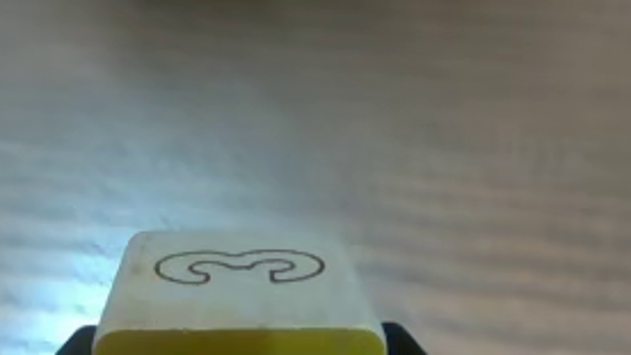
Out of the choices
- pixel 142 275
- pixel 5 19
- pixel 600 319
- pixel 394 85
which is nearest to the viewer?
pixel 142 275

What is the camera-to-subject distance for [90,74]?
175 mm

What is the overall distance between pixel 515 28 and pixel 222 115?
7.8 cm

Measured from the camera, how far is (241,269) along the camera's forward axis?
9.4 cm

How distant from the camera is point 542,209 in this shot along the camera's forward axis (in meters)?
0.208

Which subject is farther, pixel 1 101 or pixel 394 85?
pixel 394 85

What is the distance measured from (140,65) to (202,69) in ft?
0.050

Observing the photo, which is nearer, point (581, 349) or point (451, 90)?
point (451, 90)

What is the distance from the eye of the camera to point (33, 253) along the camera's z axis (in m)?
0.182

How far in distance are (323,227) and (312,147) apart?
0.84 inches

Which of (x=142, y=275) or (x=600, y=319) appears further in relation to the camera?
(x=600, y=319)

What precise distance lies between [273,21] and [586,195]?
0.097 metres

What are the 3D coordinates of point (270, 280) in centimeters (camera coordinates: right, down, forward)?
(-0.6, 1.2, 9.1)

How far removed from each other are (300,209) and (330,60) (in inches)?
1.53

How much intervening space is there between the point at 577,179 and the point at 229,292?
0.479ft

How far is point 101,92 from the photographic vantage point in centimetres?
17.7

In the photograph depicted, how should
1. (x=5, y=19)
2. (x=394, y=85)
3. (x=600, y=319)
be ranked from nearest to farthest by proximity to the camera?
(x=5, y=19) → (x=394, y=85) → (x=600, y=319)

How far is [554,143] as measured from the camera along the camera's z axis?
0.205 m

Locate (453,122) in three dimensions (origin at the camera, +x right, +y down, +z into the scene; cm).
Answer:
(3.5, -1.5, 19.7)

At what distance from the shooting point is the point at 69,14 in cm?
17.1

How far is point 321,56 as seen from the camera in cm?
18.6

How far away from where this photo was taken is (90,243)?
0.184m

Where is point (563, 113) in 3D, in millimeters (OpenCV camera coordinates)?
(64, -17, 203)
